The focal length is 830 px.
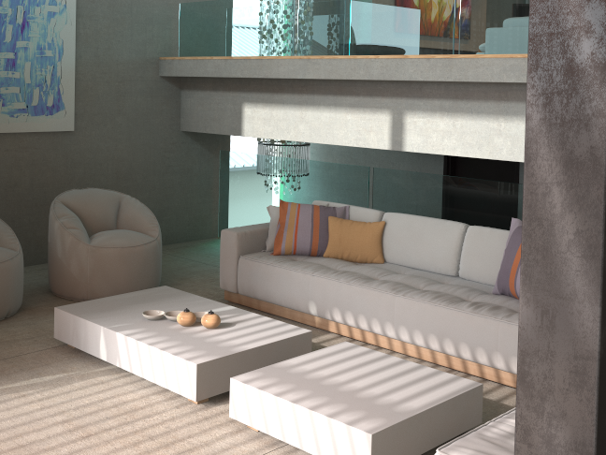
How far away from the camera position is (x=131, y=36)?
804 centimetres

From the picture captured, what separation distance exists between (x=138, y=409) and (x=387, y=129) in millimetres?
3308

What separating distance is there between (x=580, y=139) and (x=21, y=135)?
22.6 feet

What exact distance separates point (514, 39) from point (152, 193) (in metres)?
4.19

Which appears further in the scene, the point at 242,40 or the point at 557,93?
the point at 242,40

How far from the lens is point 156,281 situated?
6.81 m

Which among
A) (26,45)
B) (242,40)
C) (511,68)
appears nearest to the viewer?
(511,68)

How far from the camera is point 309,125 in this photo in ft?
24.3

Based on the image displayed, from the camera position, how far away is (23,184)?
7450 millimetres

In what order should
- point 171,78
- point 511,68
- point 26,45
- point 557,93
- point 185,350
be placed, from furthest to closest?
1. point 171,78
2. point 26,45
3. point 511,68
4. point 185,350
5. point 557,93

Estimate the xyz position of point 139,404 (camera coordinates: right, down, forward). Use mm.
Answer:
(-874, 936, 4558)

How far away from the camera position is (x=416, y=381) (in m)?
4.33

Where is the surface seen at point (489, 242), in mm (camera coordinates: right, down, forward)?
(1282, 92, 5808)

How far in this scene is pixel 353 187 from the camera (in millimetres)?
7809

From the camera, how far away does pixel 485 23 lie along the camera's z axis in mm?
5992

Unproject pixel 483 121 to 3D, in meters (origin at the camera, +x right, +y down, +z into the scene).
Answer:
(1.35, -0.80, 6.21)

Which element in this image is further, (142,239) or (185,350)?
(142,239)

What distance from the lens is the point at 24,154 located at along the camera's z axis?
24.3 ft

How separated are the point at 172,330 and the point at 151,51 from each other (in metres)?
4.08

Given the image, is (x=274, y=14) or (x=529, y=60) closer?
(x=529, y=60)

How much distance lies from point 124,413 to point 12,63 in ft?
13.0

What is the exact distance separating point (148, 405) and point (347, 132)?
3339 millimetres

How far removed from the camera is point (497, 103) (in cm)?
611
